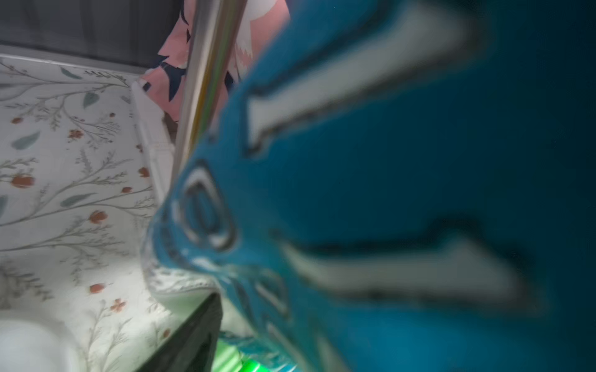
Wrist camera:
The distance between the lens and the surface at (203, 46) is 11.2 centimetres.
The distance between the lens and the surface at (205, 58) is 11.6 centimetres.
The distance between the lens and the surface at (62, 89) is 28.2 centimetres.
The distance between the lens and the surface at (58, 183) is 23.3 centimetres.
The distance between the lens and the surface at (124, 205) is 25.7 centimetres.
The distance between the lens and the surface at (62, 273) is 20.3 centimetres.
